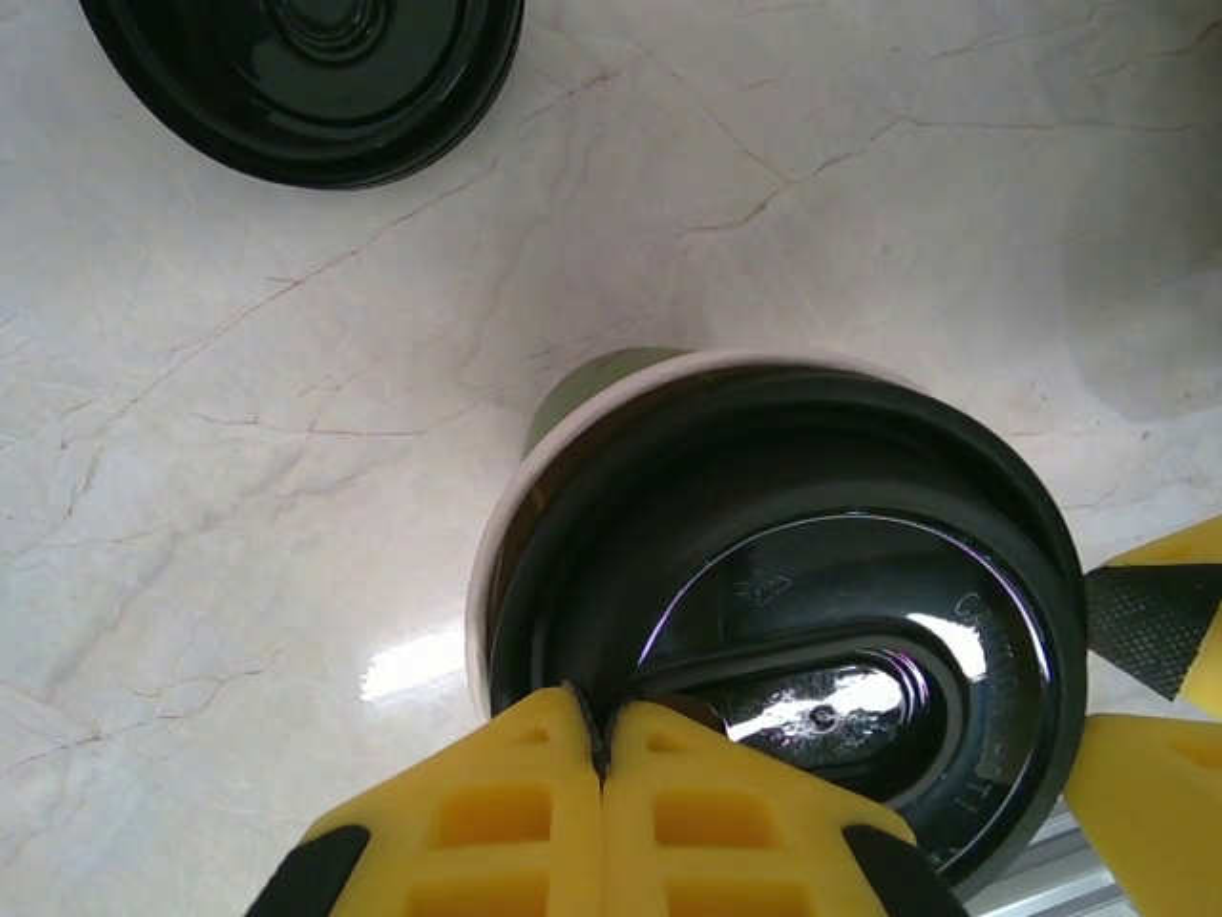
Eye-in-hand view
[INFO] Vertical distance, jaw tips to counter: 13 cm
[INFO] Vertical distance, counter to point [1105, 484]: 0 cm
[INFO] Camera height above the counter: 21 cm
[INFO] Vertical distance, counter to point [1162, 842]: 14 cm
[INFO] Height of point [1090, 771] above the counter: 13 cm
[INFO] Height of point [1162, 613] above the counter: 10 cm
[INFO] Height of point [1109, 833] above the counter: 14 cm
